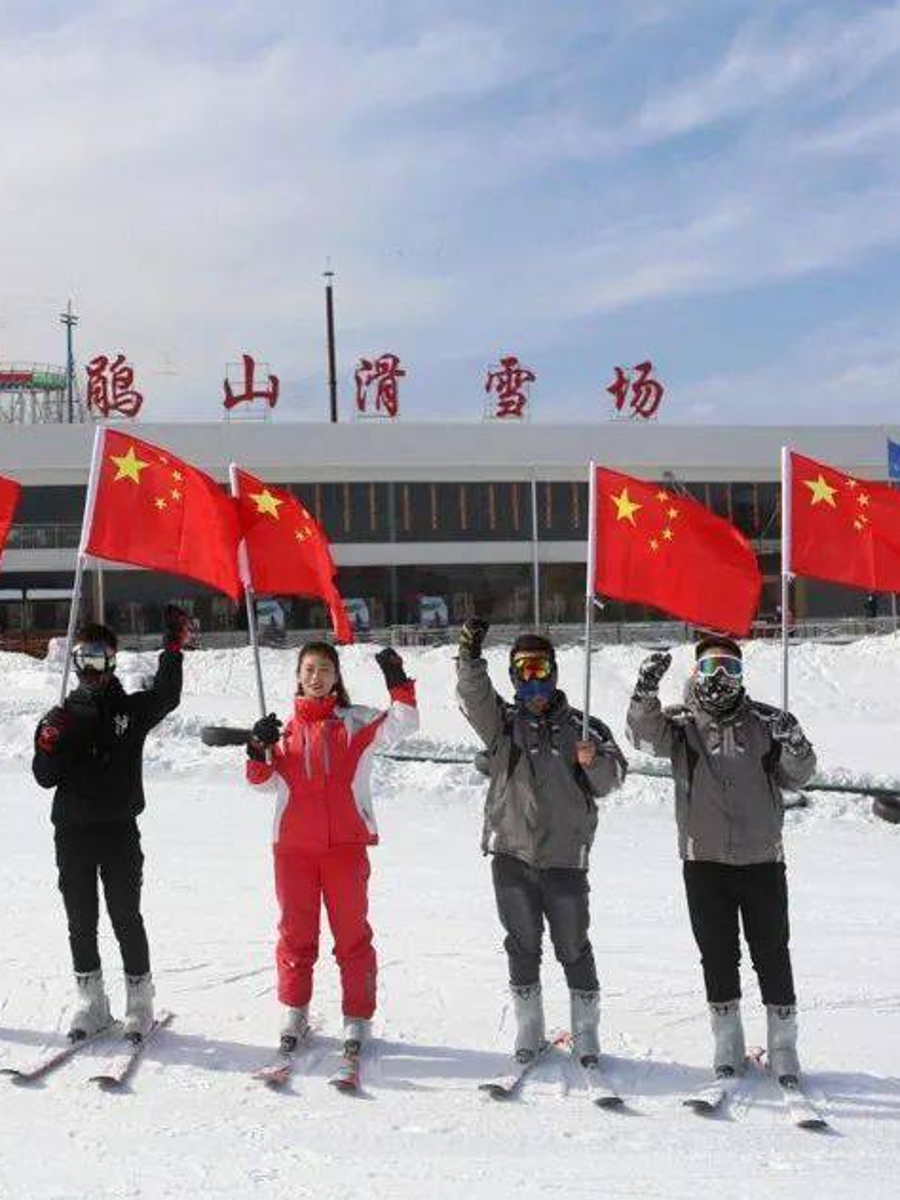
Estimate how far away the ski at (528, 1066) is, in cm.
496.9
